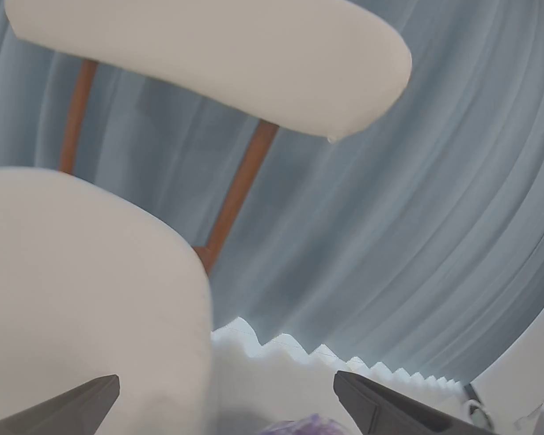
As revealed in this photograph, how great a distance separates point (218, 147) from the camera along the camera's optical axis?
0.437 m

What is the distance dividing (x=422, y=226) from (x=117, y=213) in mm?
738

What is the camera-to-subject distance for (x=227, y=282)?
0.605 m

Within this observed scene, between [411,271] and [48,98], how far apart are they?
1.107 m

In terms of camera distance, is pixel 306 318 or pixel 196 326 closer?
pixel 196 326

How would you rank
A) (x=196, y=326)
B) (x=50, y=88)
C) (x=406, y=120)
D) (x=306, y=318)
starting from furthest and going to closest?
(x=306, y=318)
(x=406, y=120)
(x=50, y=88)
(x=196, y=326)

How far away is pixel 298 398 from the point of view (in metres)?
0.613

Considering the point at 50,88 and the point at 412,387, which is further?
the point at 412,387

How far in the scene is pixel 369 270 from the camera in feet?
2.275

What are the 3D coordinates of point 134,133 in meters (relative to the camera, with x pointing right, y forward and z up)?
(-0.258, 0.394, 0.177)

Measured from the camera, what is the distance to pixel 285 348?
794 mm

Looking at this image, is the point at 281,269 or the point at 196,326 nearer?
the point at 196,326

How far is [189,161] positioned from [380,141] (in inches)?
17.32

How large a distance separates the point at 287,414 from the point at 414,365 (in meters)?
0.841

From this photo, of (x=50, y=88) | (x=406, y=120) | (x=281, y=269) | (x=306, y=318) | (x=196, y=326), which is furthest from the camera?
(x=306, y=318)

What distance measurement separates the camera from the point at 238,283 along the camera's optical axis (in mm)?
583

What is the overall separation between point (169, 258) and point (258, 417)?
0.570 meters

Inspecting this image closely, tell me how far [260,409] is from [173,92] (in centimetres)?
82.1

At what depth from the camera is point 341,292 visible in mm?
727

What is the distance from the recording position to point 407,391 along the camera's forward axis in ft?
3.047

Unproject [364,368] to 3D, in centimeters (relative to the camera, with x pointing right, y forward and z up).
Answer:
(46.6, 91.1, -67.1)

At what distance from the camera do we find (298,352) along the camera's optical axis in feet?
2.655

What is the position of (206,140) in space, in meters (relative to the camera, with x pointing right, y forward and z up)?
(-0.124, 0.442, 0.156)
